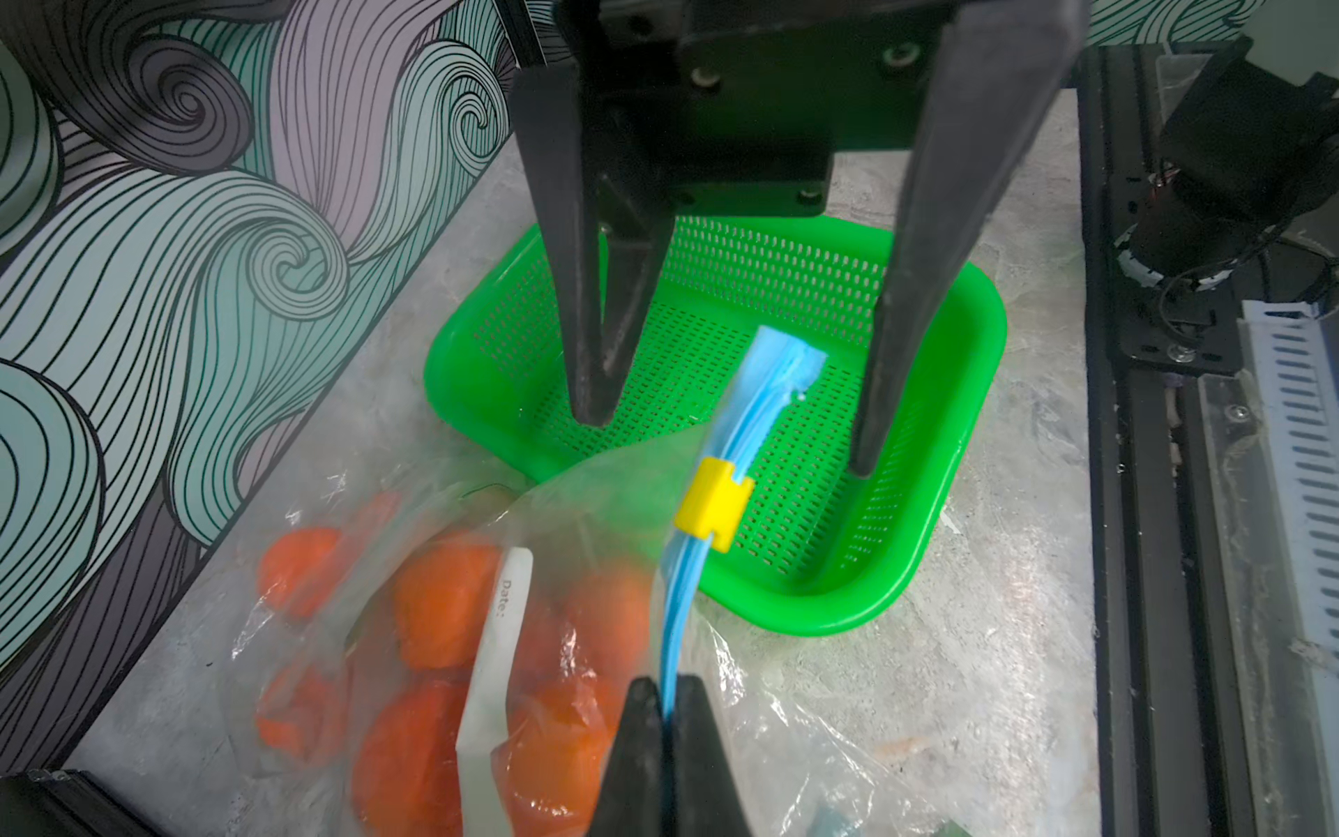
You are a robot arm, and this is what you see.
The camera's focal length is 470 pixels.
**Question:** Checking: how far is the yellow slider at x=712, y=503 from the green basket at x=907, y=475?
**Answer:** 23.2 cm

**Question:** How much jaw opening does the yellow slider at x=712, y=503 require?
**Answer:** 1.1 cm

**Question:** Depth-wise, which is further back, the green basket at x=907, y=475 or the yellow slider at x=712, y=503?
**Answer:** the green basket

